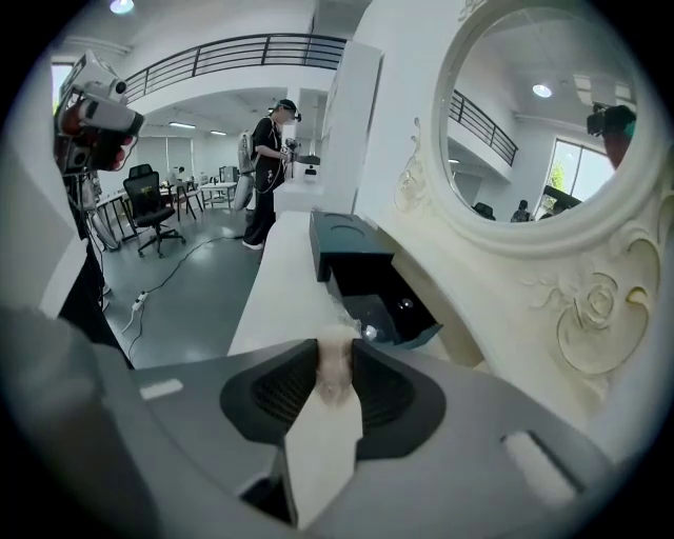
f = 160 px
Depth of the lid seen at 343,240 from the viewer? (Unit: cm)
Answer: 34.6
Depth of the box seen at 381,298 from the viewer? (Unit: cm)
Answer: 33.0
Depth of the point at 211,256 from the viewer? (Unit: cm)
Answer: 167.0
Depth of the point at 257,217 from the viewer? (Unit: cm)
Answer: 170.2
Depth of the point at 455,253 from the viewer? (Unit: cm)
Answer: 31.3
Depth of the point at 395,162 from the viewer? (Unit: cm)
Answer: 57.6
